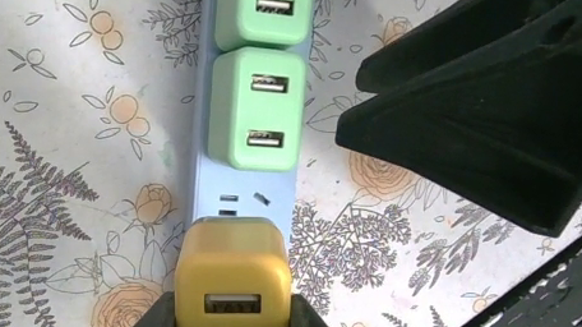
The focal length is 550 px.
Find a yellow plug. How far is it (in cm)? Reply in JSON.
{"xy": [231, 276], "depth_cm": 11.9}
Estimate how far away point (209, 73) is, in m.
0.219
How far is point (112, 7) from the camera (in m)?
0.232
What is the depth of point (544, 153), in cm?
16.4
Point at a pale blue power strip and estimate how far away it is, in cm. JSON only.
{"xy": [250, 193], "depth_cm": 23.3}
